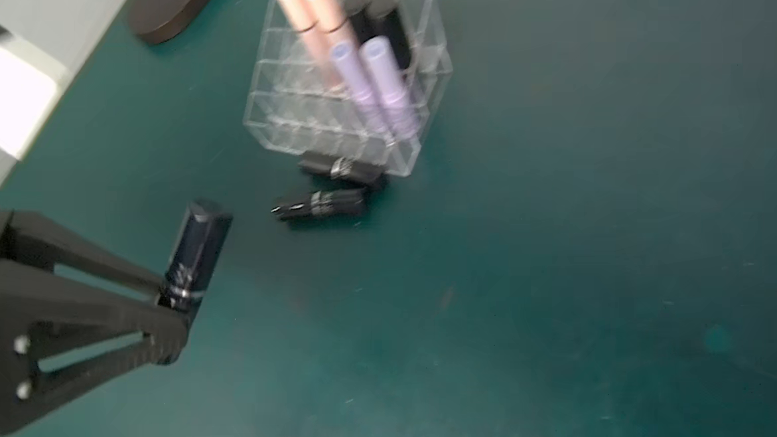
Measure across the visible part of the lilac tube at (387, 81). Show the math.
Actual size ≈ 7.8 cm
Edge pixels: (371, 39), (410, 137)
Apparent size = √((410 − 371)² + (137 − 39)²) = 105 px
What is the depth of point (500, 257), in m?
0.297
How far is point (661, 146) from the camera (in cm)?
28.5
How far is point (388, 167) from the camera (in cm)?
35.8
